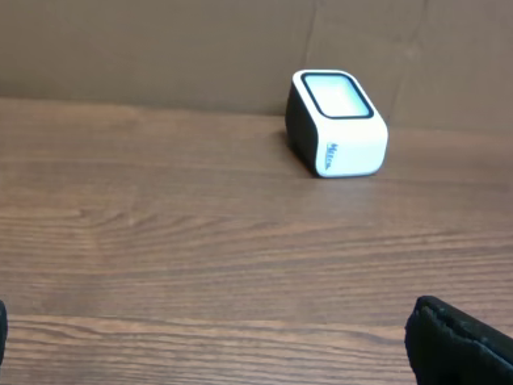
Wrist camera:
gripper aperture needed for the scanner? It's about 11.7 centimeters across.
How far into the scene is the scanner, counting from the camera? Maybe 47.1 centimeters.
